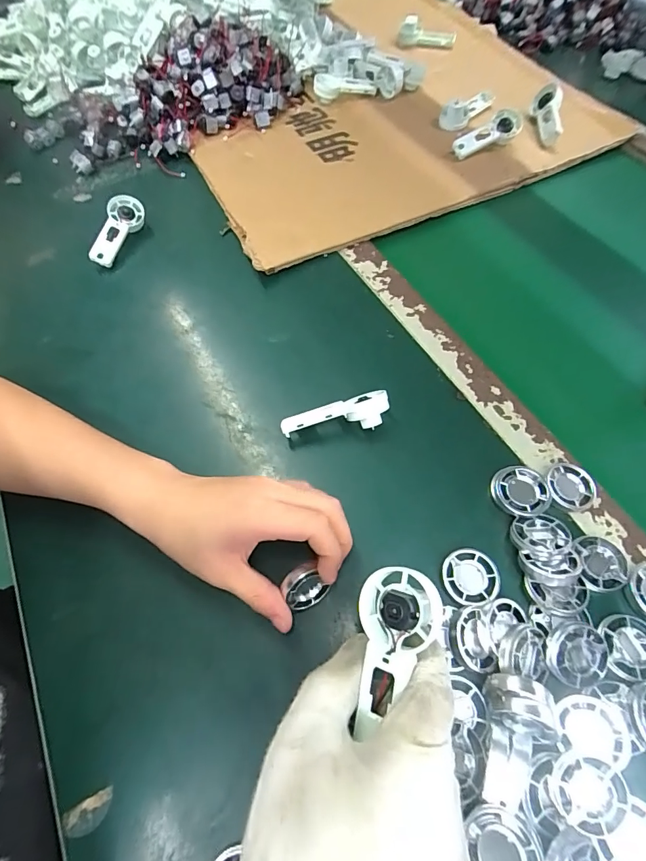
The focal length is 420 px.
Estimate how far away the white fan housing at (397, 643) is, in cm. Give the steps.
Opposite edges: (380, 568), (372, 730)
Real span: about 7.7 cm
Span in the image = sqrt((380 - 372)^2 + (730 - 568)^2) = 162 px
Depth = focal length * real span / span in the image = 420 * 7.7 / 162 = 20.0 cm
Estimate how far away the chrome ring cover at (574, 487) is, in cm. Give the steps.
Opposite edges: (548, 487), (596, 487)
Real span: about 3.9 cm
Span in the image = 596 - 548 = 48 px
Depth = focal length * real span / span in the image = 420 * 3.9 / 48 = 34.1 cm
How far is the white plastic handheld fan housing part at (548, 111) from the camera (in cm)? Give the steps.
Opposite edges: (548, 84), (546, 148)
Real span: about 8.6 cm
Span in the image = sqrt((548 - 546)^2 + (148 - 84)^2) = 64 px
Depth = focal length * real span / span in the image = 420 * 8.6 / 64 = 56.4 cm
